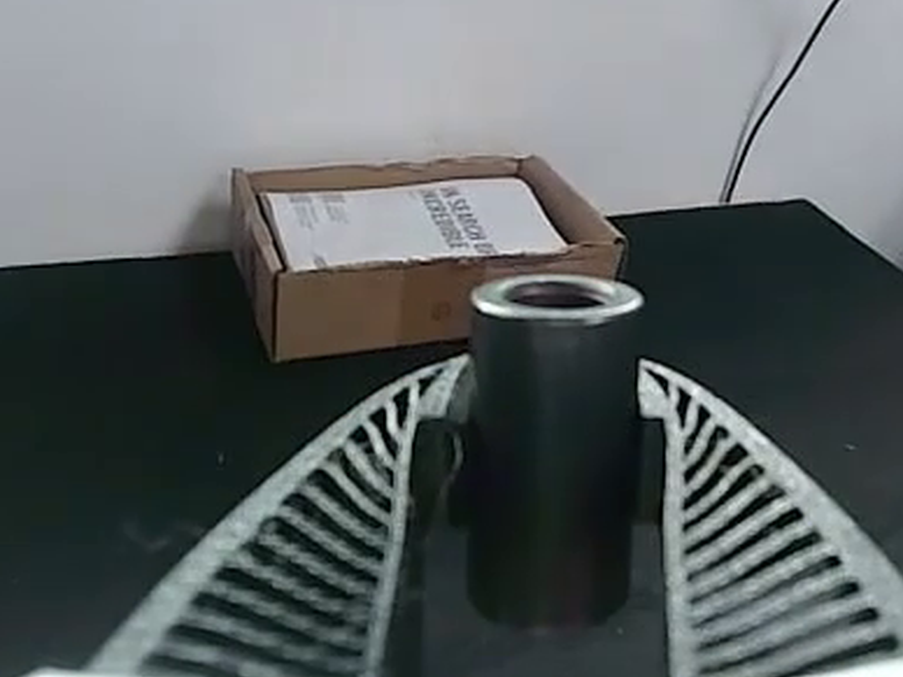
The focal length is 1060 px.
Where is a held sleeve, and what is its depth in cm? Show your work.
Location: (555, 473)
Opposite edges: (461, 443), (641, 460)
Size in pixels = √((641 - 461)² + (460 - 443)²) = 181 px
True size ≈ 2.2 cm
Distance from the camera = focal length × true size / size in pixels = 1060 × 2.2 / 181 = 12.9 cm
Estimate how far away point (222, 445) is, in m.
0.46
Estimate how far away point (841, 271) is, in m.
0.71
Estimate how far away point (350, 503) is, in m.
0.10
